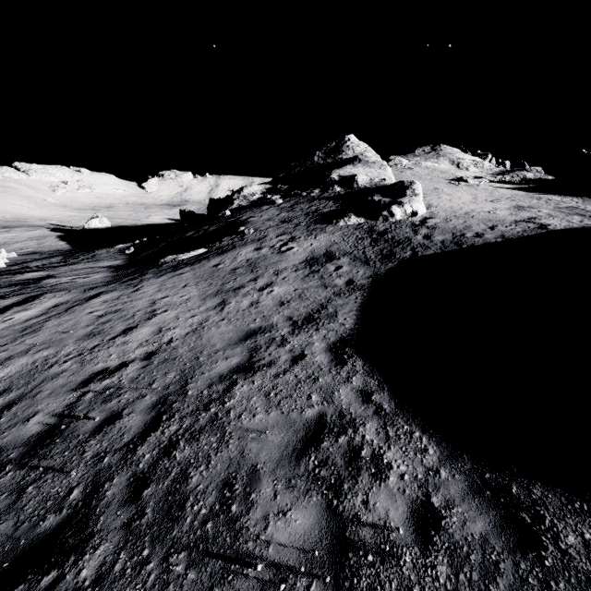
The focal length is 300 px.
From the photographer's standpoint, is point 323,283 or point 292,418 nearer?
point 292,418

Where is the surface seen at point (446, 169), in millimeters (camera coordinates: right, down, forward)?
(24238, -20235, 47438)

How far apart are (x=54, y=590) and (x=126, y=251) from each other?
27.0 metres

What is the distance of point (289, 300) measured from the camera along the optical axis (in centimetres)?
1091

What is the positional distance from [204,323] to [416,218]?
1762 cm

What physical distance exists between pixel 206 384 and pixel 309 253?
11.1 meters

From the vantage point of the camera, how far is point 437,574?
322cm

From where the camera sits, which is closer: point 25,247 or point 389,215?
point 389,215

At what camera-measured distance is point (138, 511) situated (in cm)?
423

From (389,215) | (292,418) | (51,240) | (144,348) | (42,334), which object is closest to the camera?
(292,418)

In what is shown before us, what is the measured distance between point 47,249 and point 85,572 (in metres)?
53.2

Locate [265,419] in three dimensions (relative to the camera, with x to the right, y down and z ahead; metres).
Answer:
(-0.56, 2.30, 5.47)

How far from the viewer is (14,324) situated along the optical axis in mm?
10672

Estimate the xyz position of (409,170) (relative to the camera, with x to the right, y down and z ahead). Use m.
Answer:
(16.74, -18.37, 43.38)

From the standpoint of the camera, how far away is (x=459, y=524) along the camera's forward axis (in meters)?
3.66

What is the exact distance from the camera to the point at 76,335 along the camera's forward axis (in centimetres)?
924

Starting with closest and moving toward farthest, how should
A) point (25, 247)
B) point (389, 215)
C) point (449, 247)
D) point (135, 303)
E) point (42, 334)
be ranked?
point (42, 334) → point (135, 303) → point (449, 247) → point (389, 215) → point (25, 247)

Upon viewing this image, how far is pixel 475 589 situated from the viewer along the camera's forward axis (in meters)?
3.07

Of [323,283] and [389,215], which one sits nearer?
[323,283]

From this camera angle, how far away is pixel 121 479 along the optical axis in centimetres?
471

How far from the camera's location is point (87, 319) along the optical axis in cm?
1031

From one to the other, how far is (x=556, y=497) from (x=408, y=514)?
6.17 feet

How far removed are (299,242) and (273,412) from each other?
1409 cm
